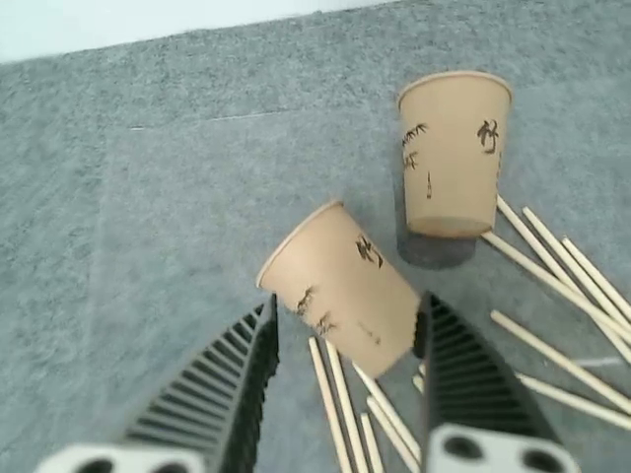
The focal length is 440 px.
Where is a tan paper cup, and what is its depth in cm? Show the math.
Pixel: (345, 290)
Endpoints: (290, 233), (399, 358)
Apparent span = √((399 − 290)² + (358 − 233)²) = 166 px
Physical span ≈ 8.7 cm
Distance = focal length × physical span ÷ apparent span = 440 × 8.7 ÷ 166 = 23.1 cm
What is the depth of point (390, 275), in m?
0.244
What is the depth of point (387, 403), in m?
0.274
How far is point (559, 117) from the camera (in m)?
0.334
